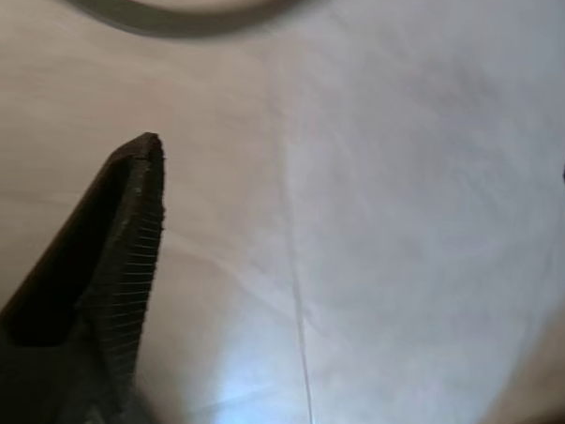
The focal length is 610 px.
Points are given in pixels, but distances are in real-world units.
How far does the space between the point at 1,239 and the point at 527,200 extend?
510 millimetres

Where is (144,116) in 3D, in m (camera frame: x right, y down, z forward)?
(-0.102, -0.071, 0.456)

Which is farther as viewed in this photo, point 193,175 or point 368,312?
point 368,312

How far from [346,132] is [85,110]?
0.209 m

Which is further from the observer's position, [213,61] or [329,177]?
[329,177]

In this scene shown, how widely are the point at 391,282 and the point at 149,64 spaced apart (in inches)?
14.62

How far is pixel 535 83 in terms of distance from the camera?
52.9 cm

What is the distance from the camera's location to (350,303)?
675 millimetres

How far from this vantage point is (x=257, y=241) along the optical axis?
57.3cm

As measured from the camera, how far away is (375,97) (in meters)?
0.496

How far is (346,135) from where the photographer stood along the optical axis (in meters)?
0.515

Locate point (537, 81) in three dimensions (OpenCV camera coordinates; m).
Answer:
(0.231, -0.118, 0.528)

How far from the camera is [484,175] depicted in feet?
1.953

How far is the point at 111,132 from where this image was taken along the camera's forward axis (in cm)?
45.6

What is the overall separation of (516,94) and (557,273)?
0.316 m

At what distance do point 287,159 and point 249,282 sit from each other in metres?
0.151

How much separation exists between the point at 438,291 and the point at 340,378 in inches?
6.87

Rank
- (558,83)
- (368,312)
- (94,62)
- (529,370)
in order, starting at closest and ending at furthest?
(94,62) → (558,83) → (368,312) → (529,370)

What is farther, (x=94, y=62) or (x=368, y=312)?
(x=368, y=312)

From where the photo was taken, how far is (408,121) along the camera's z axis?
523mm

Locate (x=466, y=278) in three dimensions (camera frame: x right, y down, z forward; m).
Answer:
(0.216, 0.078, 0.703)

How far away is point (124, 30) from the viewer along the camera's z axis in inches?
16.04

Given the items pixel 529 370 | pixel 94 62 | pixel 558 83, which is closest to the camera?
pixel 94 62
